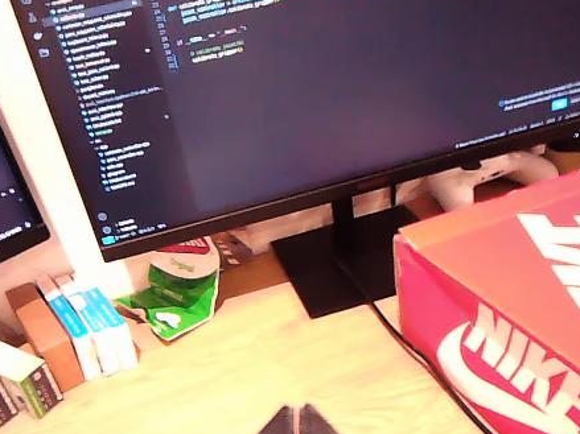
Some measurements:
[INFO] range to the green packet located at (177, 301): 674 mm
[INFO] the box located at (45, 331) width: 32 mm
[INFO] the box located at (45, 331) depth: 589 mm
[INFO] the red shoebox located at (544, 294) depth from viewpoint: 416 mm
